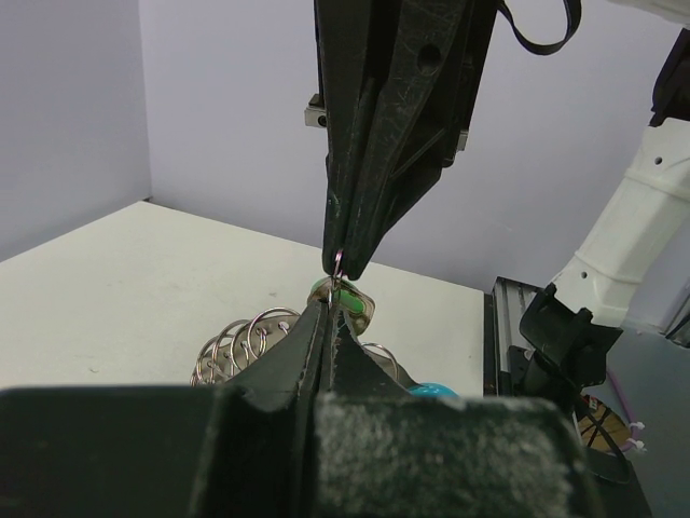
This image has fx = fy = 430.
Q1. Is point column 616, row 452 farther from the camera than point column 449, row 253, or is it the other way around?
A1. Point column 449, row 253.

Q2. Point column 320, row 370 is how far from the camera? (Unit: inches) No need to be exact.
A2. Roughly 3 inches.

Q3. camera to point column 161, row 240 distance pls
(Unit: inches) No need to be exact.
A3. Roughly 29 inches.

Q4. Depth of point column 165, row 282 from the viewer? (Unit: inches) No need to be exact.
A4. Roughly 25 inches.

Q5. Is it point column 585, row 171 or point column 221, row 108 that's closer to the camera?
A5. Point column 585, row 171.

